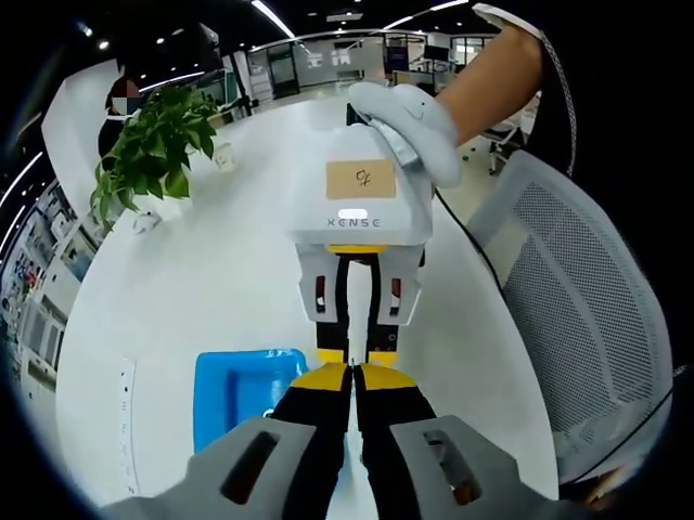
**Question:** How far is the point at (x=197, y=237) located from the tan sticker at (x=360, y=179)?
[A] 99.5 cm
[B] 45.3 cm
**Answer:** [B]

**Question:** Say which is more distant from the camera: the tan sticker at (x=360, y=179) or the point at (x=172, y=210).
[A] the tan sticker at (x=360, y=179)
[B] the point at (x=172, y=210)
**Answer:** [B]

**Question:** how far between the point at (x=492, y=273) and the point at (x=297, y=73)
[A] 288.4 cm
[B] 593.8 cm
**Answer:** [B]

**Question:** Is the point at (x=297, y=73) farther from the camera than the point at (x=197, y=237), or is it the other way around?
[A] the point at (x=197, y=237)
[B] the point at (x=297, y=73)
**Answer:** [B]

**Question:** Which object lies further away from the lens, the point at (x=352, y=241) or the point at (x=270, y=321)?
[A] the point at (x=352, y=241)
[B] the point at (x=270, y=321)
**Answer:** [B]

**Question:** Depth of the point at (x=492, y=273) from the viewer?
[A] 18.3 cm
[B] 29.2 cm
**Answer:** [B]

